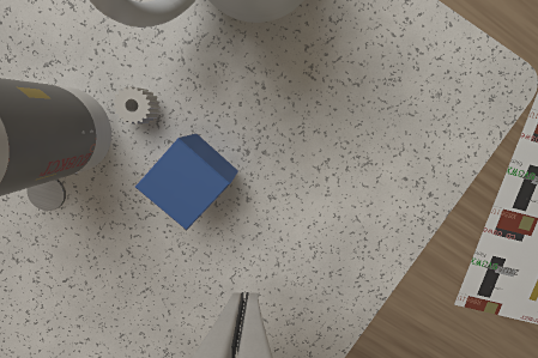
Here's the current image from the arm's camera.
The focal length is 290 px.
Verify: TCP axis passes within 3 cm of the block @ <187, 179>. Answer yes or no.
no

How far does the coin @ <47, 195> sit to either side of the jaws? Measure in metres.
Best guess: 0.124 m to the left.

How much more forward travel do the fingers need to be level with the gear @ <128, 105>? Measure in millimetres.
42 mm along the approach axis.

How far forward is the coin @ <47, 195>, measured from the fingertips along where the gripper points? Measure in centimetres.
Still 5.0 cm.

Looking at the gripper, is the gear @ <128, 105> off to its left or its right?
Left, I think.

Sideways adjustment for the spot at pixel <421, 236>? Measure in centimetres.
Looks like 10.7 cm to the right.

